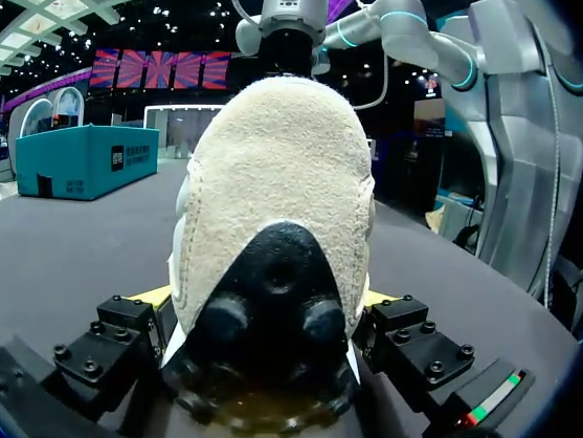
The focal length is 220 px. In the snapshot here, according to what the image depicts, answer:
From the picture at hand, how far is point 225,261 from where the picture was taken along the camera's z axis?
0.201 feet

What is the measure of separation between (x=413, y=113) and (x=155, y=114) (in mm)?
5961

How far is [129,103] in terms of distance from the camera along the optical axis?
3.67 m

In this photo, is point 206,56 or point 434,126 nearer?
point 434,126

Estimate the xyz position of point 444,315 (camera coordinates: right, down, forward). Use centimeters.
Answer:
(12.8, 8.1, 13.8)

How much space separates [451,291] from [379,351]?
166mm

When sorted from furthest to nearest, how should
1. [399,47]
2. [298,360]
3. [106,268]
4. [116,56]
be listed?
[116,56]
[399,47]
[106,268]
[298,360]

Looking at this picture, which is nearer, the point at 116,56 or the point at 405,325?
the point at 405,325

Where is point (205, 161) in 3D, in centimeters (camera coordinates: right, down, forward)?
(-2.8, -1.8, 6.6)

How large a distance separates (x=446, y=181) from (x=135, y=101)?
5883mm

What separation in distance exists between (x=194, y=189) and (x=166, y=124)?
578.1 centimetres

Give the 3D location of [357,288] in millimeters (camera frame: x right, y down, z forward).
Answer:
(22, 23, 69)

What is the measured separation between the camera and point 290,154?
6.8cm

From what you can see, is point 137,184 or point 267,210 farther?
point 137,184

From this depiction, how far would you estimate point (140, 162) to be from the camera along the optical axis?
18.75 inches

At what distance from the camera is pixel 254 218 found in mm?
64

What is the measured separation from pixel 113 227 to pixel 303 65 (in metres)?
0.32

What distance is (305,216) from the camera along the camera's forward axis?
0.07 m

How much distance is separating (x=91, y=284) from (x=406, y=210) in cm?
429.3

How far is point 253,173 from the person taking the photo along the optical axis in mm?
66

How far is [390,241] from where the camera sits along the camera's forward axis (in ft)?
0.94

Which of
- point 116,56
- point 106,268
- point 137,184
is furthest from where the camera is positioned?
point 116,56

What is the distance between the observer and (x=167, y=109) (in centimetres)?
430.5
